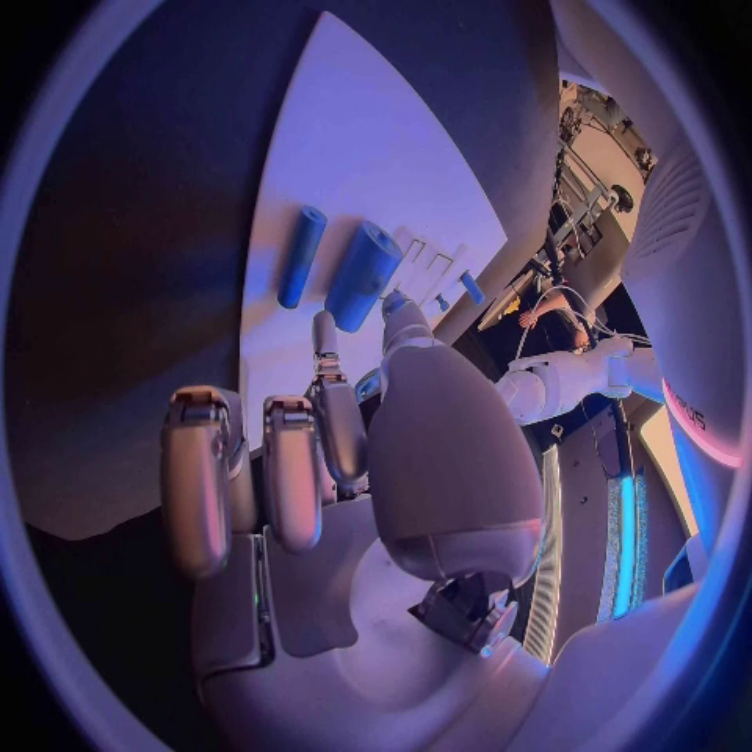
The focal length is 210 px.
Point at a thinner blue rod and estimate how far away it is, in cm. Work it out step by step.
Location: (301, 256)
Edges: (283, 304), (315, 209)
Size in the image = √((315 − 283)² + (304 − 209)²) = 100 px
Real size ≈ 4.7 cm
Distance from the camera = focal length × real size ÷ size in the image = 210 × 4.7 ÷ 100 = 9.9 cm
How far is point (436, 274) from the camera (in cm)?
19.4
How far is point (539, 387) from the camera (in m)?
0.333
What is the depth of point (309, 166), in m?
0.078
